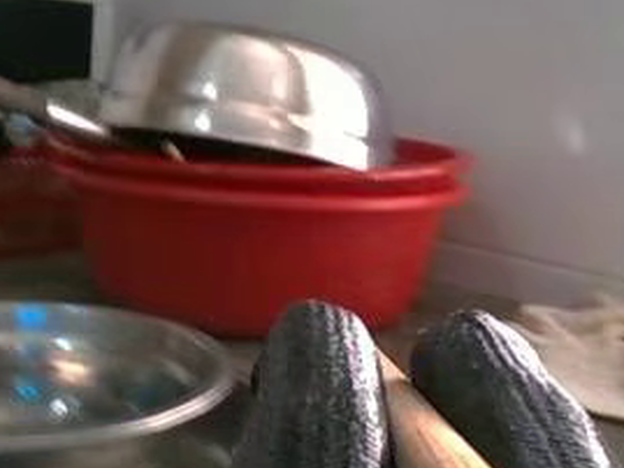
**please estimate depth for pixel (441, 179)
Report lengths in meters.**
0.576

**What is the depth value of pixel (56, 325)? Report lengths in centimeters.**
39.2

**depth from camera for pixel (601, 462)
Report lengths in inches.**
2.8

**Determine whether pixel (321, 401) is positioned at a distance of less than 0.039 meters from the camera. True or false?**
false

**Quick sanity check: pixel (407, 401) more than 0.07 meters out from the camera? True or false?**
true

